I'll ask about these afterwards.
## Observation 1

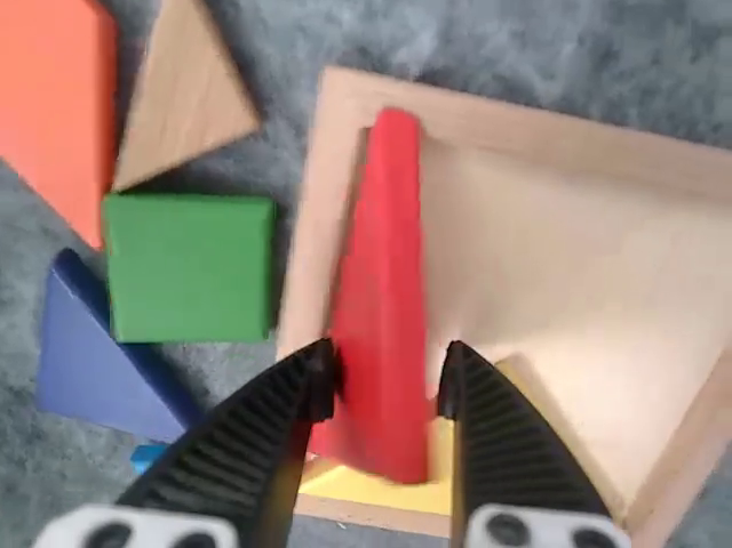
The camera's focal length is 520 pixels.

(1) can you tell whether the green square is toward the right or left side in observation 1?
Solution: left
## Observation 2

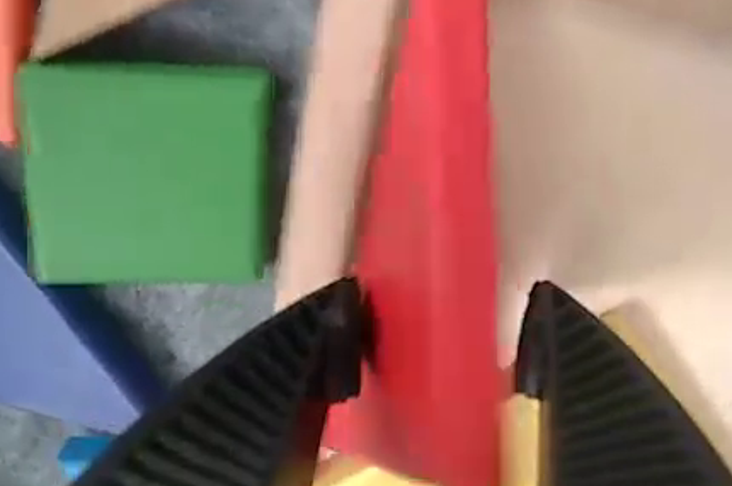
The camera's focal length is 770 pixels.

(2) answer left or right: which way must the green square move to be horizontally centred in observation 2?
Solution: right
